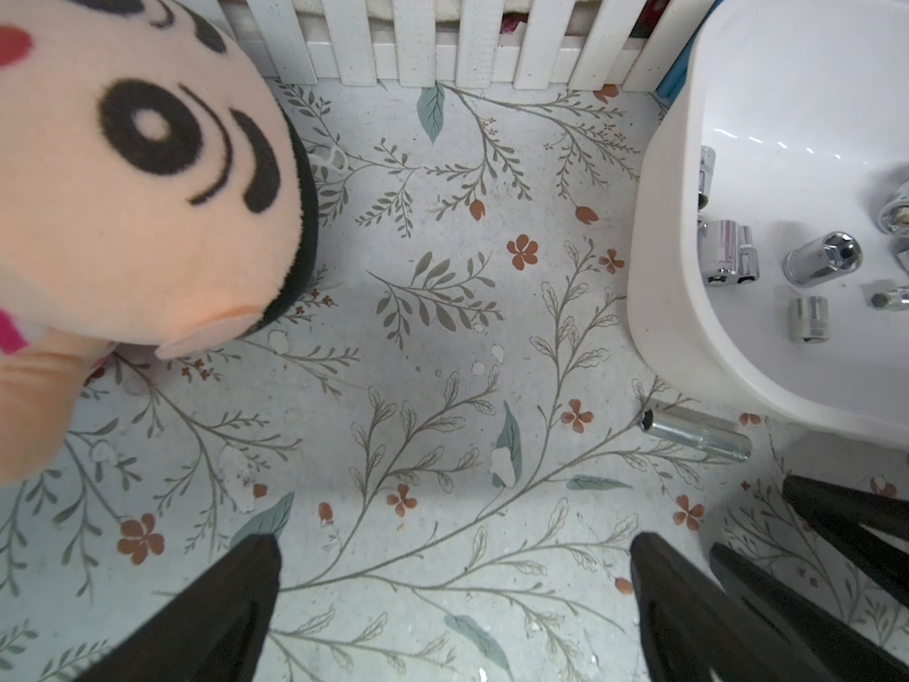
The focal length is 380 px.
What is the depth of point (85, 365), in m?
0.130
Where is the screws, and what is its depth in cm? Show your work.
Location: (822, 258)
Endpoints: (814, 239), (829, 279)
Span in pixels = √((829 − 814)² + (279 − 239)²) = 43 px
Actual span ≈ 1.9 cm
Distance from the camera = focal length × actual span / span in pixels = 380 × 1.9 / 43 = 16.8 cm
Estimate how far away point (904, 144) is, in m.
0.189
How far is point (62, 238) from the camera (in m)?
0.090
